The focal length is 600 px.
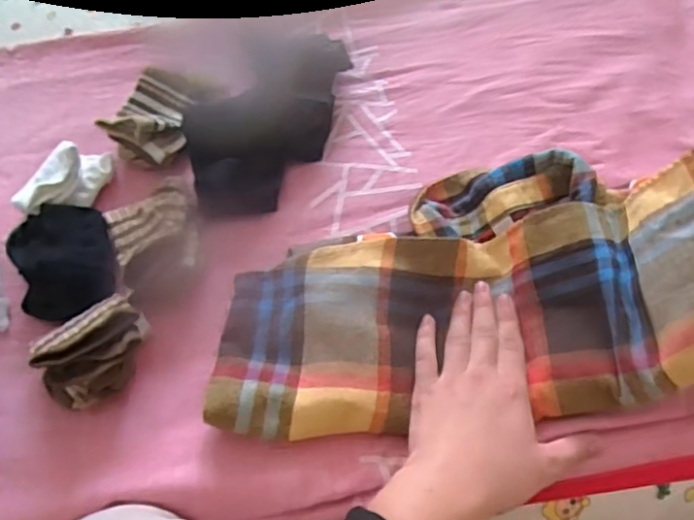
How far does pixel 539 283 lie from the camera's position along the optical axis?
49.5 cm

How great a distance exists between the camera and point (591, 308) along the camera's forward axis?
0.468 m

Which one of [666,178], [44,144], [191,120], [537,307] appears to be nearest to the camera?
[666,178]

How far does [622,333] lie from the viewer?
0.440 m

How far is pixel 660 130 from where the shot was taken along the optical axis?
0.616 meters

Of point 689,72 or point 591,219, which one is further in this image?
point 689,72

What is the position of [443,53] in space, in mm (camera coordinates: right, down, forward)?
(110, -236, 690)

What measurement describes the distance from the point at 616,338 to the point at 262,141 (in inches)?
14.49

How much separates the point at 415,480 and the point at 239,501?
0.140 m

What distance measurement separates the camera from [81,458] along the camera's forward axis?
464 mm

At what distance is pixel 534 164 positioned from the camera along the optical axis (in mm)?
541

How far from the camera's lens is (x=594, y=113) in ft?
2.053

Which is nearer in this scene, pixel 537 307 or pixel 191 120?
pixel 537 307

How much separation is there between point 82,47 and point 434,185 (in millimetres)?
452

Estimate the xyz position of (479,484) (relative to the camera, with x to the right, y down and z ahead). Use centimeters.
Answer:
(8.5, 14.3, 38.5)

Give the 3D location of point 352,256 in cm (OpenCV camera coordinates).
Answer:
(0.5, -0.3, 52.0)

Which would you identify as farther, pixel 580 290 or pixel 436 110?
pixel 436 110

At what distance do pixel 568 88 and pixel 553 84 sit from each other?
16mm

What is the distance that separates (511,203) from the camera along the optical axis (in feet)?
1.737

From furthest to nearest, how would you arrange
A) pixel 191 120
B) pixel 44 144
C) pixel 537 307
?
pixel 44 144 > pixel 191 120 > pixel 537 307

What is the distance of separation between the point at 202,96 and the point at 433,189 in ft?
0.893

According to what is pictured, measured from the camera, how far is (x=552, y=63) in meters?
0.665

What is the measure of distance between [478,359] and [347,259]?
0.446 ft
